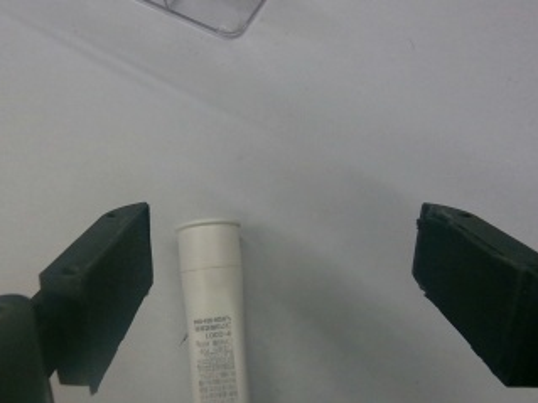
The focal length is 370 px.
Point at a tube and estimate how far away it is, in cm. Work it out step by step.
Location: (209, 304)
Edges: (186, 314), (243, 310)
Size in the image = √((243 - 186)² + (314 - 310)²) = 57 px
Physical size ≈ 2.1 cm
Distance = focal length · physical size / size in the image = 370 · 2.1 / 57 = 13.6 cm
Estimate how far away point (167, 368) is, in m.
0.15
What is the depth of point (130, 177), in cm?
17.2
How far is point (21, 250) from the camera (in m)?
0.17
